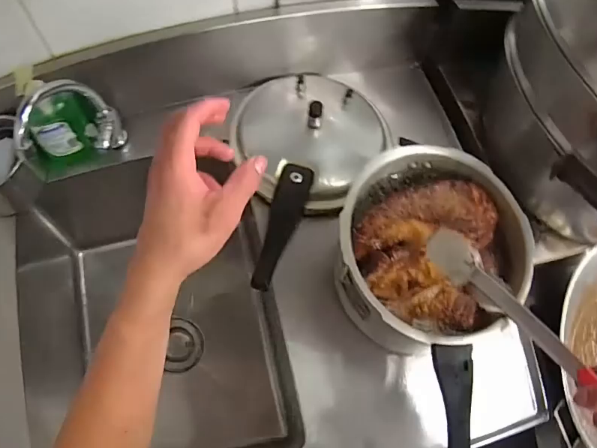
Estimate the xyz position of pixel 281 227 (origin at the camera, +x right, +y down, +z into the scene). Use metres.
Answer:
(-0.026, 0.005, 0.690)

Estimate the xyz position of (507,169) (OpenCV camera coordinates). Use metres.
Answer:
(0.354, -0.096, 0.722)

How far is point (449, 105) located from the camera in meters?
0.815

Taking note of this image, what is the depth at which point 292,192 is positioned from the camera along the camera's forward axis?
2.284 ft

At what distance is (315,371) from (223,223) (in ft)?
1.202

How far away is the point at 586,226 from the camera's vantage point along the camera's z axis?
714 mm

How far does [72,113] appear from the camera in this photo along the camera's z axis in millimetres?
650

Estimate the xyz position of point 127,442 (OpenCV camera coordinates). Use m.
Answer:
(-0.135, 0.177, 0.329)

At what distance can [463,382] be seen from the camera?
0.497 meters

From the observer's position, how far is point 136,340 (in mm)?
319

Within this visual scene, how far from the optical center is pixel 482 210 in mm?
579

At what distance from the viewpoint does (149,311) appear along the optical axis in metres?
0.319

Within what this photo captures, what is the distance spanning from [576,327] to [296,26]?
740mm

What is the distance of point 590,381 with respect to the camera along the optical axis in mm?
337
